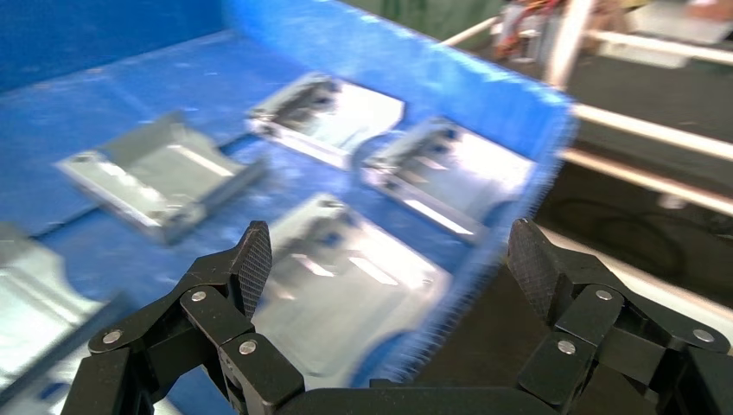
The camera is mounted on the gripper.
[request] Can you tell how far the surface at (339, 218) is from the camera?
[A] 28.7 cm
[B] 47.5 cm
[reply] A
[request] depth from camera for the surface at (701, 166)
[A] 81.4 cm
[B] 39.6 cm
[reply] A
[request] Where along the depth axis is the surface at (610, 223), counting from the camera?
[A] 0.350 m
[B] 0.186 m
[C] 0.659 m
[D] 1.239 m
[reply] D
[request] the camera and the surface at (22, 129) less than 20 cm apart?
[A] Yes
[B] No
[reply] B
